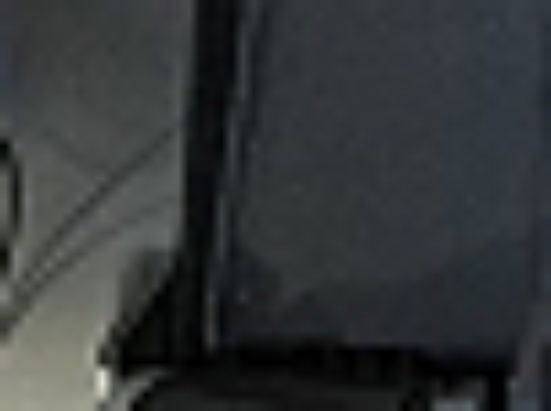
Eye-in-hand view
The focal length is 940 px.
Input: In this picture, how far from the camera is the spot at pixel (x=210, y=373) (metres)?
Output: 0.436
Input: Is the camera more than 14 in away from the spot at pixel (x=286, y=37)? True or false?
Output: true
